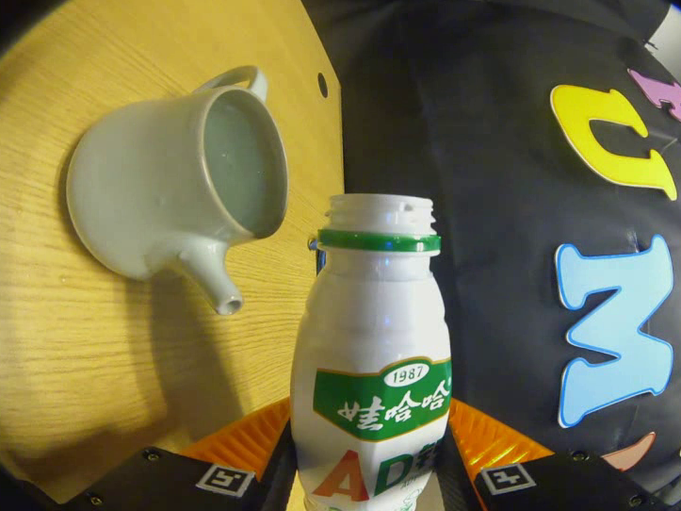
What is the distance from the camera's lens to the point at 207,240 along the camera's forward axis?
6.4 centimetres

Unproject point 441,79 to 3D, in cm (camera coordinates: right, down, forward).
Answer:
(18.3, -38.7, 46.3)

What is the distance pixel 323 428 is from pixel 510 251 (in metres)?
0.415

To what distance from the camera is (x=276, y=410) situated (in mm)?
114

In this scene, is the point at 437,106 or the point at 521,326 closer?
the point at 521,326

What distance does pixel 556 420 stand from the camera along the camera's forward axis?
0.321 metres

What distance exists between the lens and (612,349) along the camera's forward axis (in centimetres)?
30.8

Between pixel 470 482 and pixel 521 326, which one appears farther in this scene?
pixel 521 326

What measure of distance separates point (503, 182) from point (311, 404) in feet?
1.510

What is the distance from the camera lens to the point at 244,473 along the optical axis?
0.063m

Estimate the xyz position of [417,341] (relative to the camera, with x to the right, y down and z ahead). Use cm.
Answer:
(2.1, 2.7, 7.9)

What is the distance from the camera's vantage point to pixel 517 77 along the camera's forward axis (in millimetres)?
410

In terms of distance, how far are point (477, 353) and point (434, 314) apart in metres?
0.380

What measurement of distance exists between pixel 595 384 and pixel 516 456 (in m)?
0.449

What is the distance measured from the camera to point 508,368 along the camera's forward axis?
0.370m

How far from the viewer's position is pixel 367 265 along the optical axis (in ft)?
0.270

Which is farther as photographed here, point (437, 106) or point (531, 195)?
point (437, 106)

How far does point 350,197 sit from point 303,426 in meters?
0.085

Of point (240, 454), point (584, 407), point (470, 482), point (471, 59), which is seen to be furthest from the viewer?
point (471, 59)

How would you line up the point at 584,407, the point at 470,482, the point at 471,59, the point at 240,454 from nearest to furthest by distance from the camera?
1. the point at 470,482
2. the point at 240,454
3. the point at 584,407
4. the point at 471,59

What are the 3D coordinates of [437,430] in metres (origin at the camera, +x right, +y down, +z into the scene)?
(0.033, 0.069, 0.085)

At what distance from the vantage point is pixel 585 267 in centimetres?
34.8

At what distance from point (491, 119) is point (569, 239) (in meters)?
0.267
